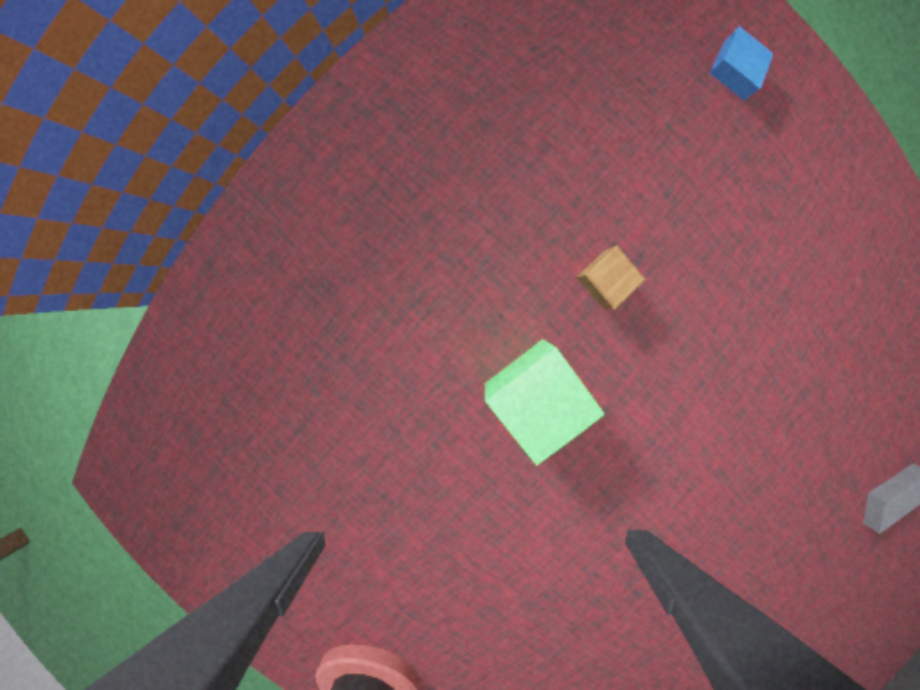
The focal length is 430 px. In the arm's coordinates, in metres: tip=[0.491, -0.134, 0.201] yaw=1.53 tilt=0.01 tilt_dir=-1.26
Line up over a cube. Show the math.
Cube: pixel (541, 401)
Where the gripper would land: (478, 409)
Error right in the image ~ 0.032 m
Error up in the image ~ 0.015 m
Image right, in the arm's axes = (cos(yaw), sin(yaw)) = (cos(1.53), sin(1.53)) = (0.041, 0.999)
Image up, in the arm's axes = (-sin(yaw), cos(yaw)) = (-0.999, 0.041)
Move = error right * image right + error up * image up = 0.032 * (0.041, 0.999) + 0.015 * (-0.999, 0.041) = (-0.014, 0.033) m
Target = tip + move = (0.491, -0.134) + (-0.014, 0.033) = (0.477, -0.101) m
Length of the move = sqrt((-0.014)**2 + 0.033**2) = 0.036 m
Lined up before moving (within 0.02 m)? 0.036 >= 0.02, so no
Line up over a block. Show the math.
Block: pixel (741, 63)
Where the gripper would land: (478, 409)
Error right in the image ~ 0.184 m
Error up in the image ~ 0.234 m
Image right, in the arm's axes = (cos(yaw), sin(yaw)) = (cos(1.53), sin(1.53)) = (0.041, 0.999)
Image up, in the arm's axes = (-sin(yaw), cos(yaw)) = (-0.999, 0.041)
Move = error right * image right + error up * image up = 0.184 * (0.041, 0.999) + 0.234 * (-0.999, 0.041) = (-0.226, 0.193) m
Target = tip + move = (0.491, -0.134) + (-0.226, 0.193) = (0.265, 0.059) m
Length of the move = sqrt((-0.226)**2 + 0.193**2) = 0.297 m
Lined up before moving (within 0.02 m)? 0.297 >= 0.02, so no
